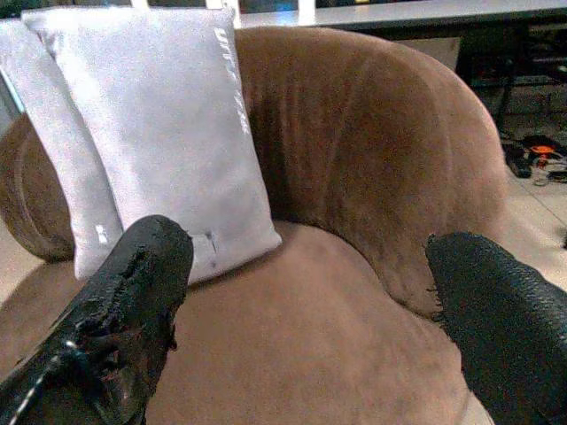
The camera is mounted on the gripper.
**Checking: how far is the pillows near x=151, y=133 from my camera right now?**
Roughly 48.1 centimeters.

**What's the depth of pixel x=358, y=46 in this frame?**
I'd estimate 64.9 centimeters.

**How far off is pixel x=30, y=52 from whoever took this picture?**
Somewhere near 53.0 centimeters.

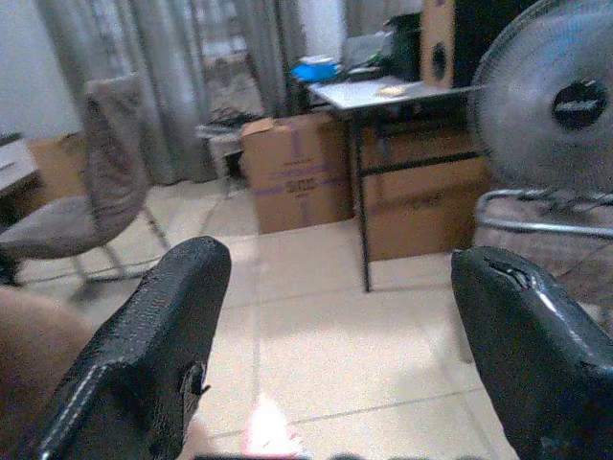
**Checking: how far is pixel x=573, y=355 from my camera right now?**
Roughly 6.0 centimeters.

**What's the depth of pixel x=593, y=124 in this frame?**
I'd estimate 81.3 centimeters.

**How far off is pixel x=517, y=327 from whoever took this picture?**
Somewhere near 7.2 centimeters.

